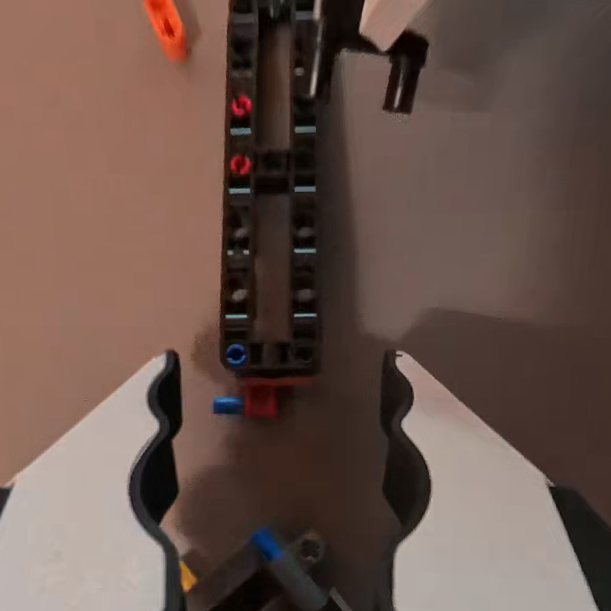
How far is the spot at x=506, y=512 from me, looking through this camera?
8.4 cm
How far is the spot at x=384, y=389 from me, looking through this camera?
12.6 cm
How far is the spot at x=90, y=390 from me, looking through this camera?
16.2 cm
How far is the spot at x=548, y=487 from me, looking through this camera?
8.9 cm
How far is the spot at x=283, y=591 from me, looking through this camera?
13.9 cm
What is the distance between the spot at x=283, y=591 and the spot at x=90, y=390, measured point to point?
7.6 cm
